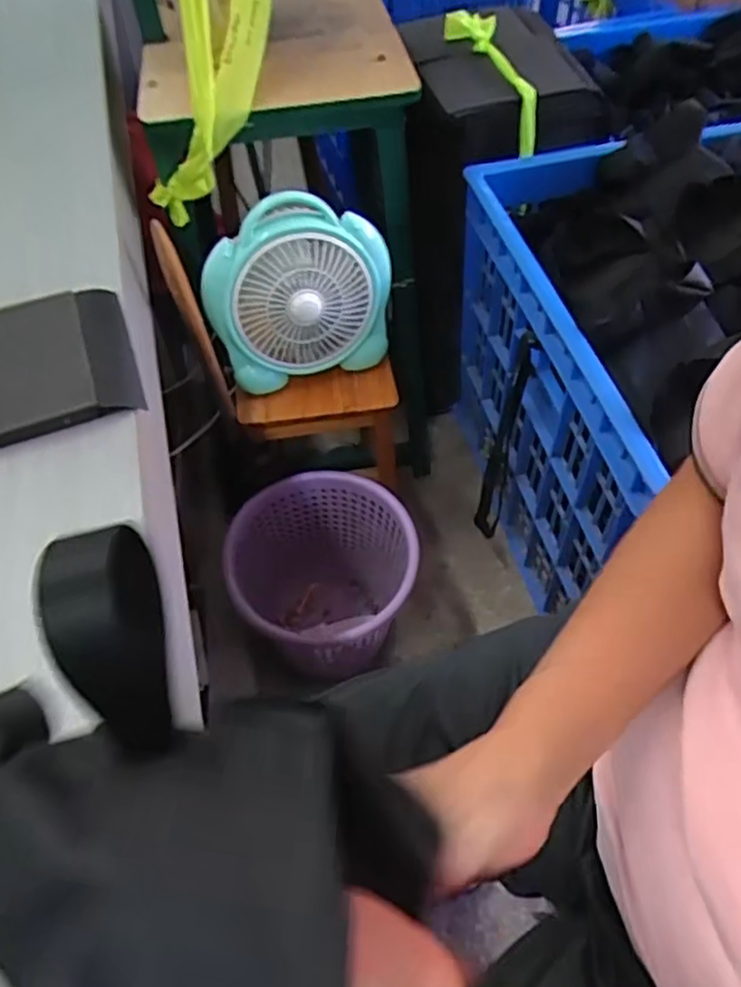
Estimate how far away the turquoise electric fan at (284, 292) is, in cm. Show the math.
Endpoints: (281, 191), (281, 390)
Actual size ~ 26.1 cm
Size in the image = 390 - 191 = 199 px
Focal length ~ 700 px
Distance from the camera = focal length * actual size / size in the image = 700 * 26.1 / 199 = 91.8 cm
